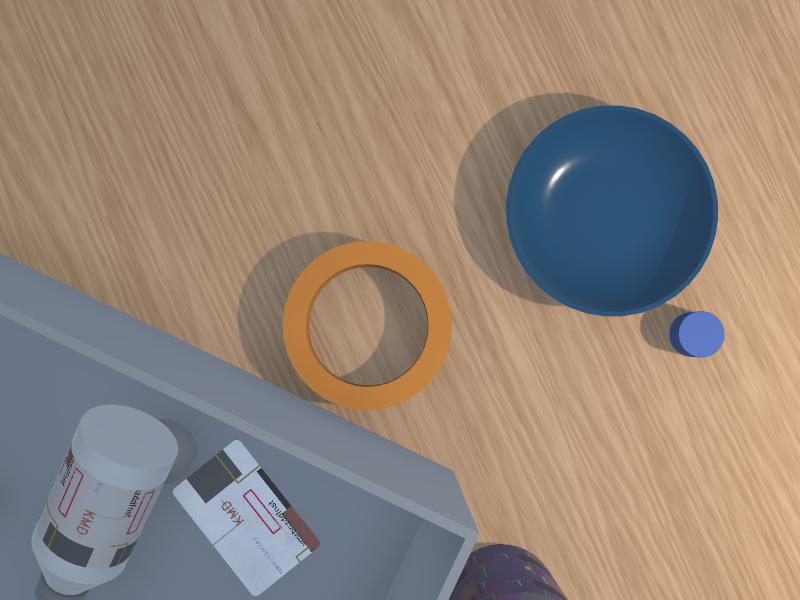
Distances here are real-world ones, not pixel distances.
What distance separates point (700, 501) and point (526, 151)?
0.815 feet

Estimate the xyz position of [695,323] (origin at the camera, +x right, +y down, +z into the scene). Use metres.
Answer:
(0.183, 0.015, 0.647)

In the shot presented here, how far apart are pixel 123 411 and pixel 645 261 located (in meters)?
0.335

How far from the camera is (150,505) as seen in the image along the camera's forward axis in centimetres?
59.5

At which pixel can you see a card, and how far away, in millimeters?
(246, 517), 660 millimeters

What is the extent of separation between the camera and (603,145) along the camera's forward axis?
0.666m

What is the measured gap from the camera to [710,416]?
2.188 feet

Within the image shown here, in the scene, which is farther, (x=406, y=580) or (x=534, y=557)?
(x=534, y=557)

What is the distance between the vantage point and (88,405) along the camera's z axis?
664 millimetres

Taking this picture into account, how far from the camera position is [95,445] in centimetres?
56.8

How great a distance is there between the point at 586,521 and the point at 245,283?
0.265 meters

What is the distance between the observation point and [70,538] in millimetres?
584

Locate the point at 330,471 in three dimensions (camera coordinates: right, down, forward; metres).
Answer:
(-0.030, 0.073, 0.447)

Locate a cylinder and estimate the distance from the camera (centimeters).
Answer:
[697,334], 64.6 centimeters

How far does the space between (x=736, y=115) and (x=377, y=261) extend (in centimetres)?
25.2

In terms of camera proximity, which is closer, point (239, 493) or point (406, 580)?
point (406, 580)

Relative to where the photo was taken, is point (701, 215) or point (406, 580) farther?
point (701, 215)

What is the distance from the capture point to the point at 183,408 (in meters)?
0.664

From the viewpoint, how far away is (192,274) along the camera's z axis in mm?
671
